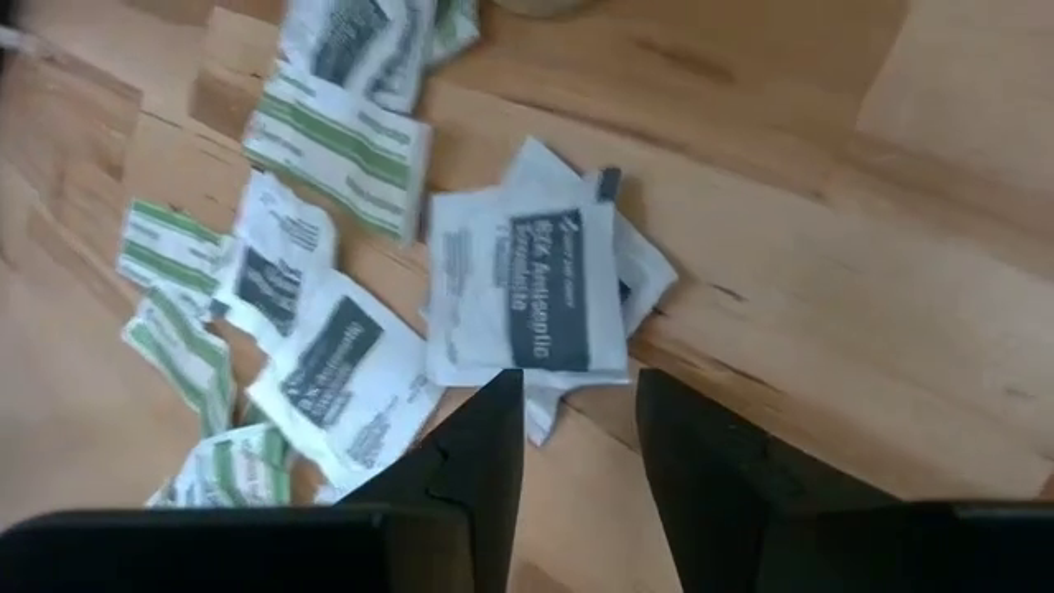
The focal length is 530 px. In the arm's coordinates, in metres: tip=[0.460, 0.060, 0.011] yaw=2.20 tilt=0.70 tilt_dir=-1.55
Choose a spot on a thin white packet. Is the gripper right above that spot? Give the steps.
Thin white packet: pixel (162, 331)
Where the gripper would land: (609, 382)
Error right in the image ≈ -0.200 m
Error up in the image ≈ 0.006 m
Image right, in the arm's axes = (cos(yaw), sin(yaw)) = (cos(2.20), sin(2.20)) = (-0.589, 0.808)
Image up, in the arm's axes = (-sin(yaw), cos(yaw)) = (-0.808, -0.589)
Move = error right * image right + error up * image up = -0.200 * (-0.589, 0.808) + 0.006 * (-0.808, -0.589) = (0.113, -0.165) m
Goal = tip + move = (0.460, 0.060) + (0.113, -0.165) = (0.573, -0.105) m
Distance to move = sqrt(0.113^2 + (-0.165)^2) = 0.200 m
Lined up (within 0.02 m)? 0.200 >= 0.02, so no
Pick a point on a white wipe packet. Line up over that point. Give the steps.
White wipe packet: pixel (341, 389)
Where the gripper would land: (609, 382)
Error right in the image ≈ -0.088 m
Error up in the image ≈ -0.009 m
Image right, in the arm's axes = (cos(yaw), sin(yaw)) = (cos(2.20), sin(2.20)) = (-0.589, 0.808)
Image up, in the arm's axes = (-sin(yaw), cos(yaw)) = (-0.808, -0.589)
Move = error right * image right + error up * image up = -0.088 * (-0.589, 0.808) + (-0.009) * (-0.808, -0.589) = (0.059, -0.066) m
Goal = tip + move = (0.460, 0.060) + (0.059, -0.066) = (0.519, -0.006) m
Distance to move = sqrt(0.059^2 + (-0.066)^2) = 0.089 m
Lined up before the move (within 0.02 m)? 0.089 >= 0.02, so no
